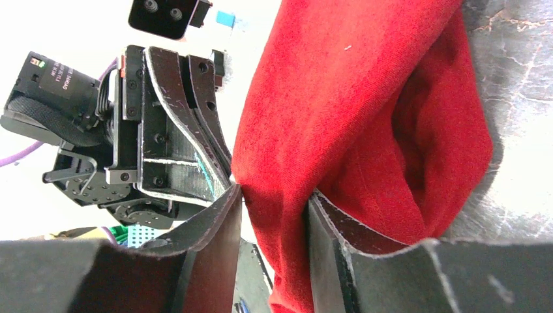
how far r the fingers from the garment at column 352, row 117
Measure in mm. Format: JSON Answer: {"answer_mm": 59}
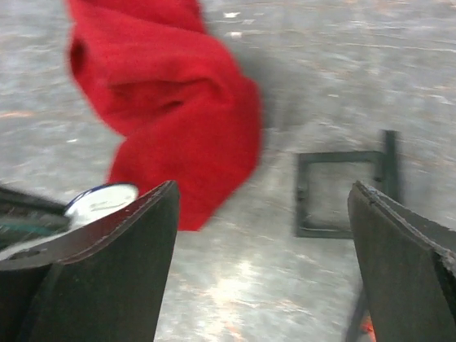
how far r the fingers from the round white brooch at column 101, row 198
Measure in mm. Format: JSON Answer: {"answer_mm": 105}
